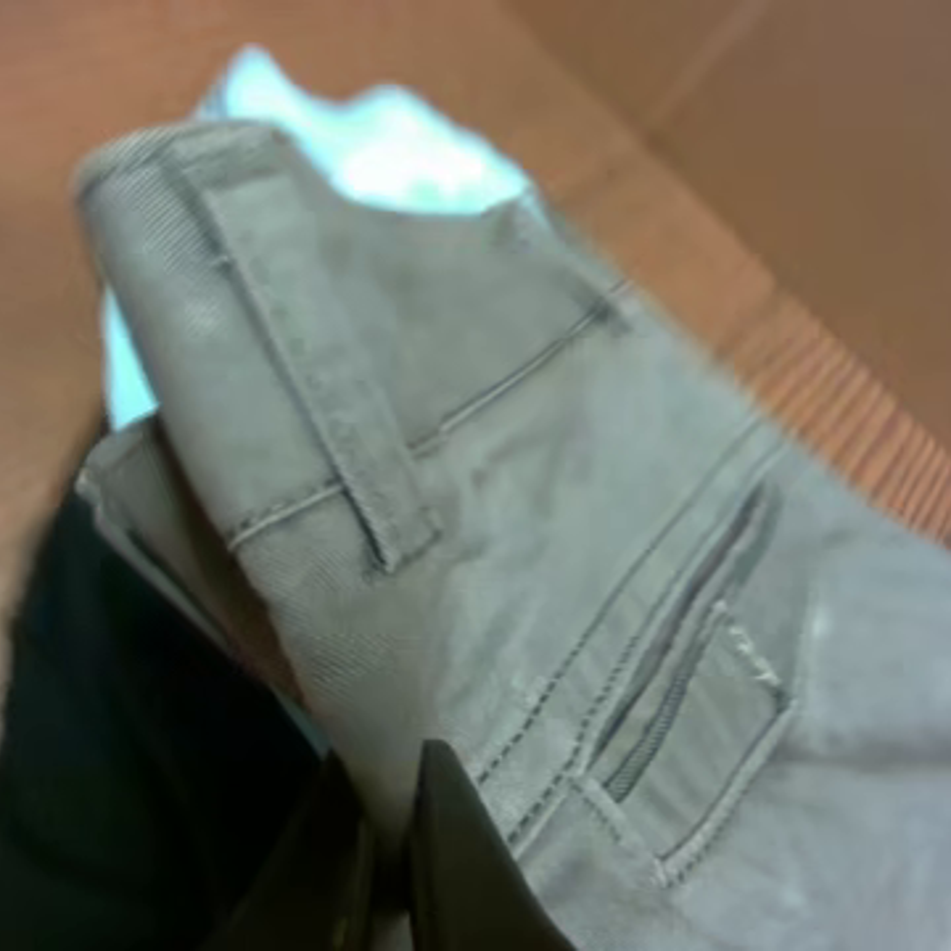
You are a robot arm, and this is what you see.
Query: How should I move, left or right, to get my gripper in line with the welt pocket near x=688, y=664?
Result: It's right for the welt pocket near x=688, y=664.
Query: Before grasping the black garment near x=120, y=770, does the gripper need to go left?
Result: Yes.
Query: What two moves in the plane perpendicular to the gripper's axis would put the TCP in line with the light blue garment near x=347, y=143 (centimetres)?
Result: It's 2cm to the left and 5cm up in the gripper's frame.
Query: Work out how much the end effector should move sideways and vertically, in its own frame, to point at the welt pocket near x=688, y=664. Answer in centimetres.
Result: The sideways and vertical offset from the gripper's axis to the welt pocket near x=688, y=664 is 7cm to the right and 6cm down.
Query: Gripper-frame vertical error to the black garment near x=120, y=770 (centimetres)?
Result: For the arm to point straight at the black garment near x=120, y=770, its up/down shift in the gripper frame is 7cm down.
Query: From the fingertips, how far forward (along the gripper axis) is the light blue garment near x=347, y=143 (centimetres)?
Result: Looks like 25cm.
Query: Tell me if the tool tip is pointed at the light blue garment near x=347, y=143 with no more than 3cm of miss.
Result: No.
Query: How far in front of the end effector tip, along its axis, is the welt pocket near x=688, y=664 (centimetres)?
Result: 10cm or so.
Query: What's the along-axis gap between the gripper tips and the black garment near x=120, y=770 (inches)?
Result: About 3in.
